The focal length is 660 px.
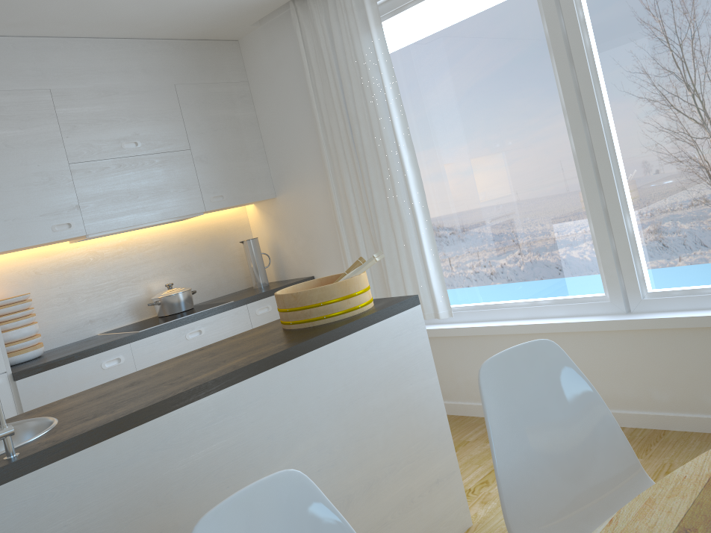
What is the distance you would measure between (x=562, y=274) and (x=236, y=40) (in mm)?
2803

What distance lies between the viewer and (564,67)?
10.2 feet

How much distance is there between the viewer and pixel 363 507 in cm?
231

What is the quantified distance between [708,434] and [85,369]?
3025 millimetres

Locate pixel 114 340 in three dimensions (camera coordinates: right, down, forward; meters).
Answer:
(-1.30, 0.40, 3.61)

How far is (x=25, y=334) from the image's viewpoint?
3.59m

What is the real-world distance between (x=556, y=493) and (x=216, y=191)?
3.25 m

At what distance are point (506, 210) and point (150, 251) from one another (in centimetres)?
237

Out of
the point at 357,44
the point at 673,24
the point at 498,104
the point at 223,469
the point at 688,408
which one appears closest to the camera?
the point at 223,469

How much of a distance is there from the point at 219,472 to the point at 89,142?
2.56 m

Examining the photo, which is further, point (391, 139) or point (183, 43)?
point (183, 43)

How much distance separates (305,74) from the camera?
13.5 ft

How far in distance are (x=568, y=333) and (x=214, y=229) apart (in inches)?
103

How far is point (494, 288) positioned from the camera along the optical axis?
3.72m

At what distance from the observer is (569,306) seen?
3395 mm

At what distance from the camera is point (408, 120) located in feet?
12.7

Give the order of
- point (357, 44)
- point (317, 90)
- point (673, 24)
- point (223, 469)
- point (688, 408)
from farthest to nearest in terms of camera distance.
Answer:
point (317, 90)
point (357, 44)
point (688, 408)
point (673, 24)
point (223, 469)

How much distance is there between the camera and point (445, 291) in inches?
149

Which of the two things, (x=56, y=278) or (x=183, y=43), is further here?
(x=183, y=43)

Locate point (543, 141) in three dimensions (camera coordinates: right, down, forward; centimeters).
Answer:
(95, -63, 331)

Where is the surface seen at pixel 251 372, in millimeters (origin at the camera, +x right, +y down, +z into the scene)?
(-320, 326, 2054)

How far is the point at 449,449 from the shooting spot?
266 cm
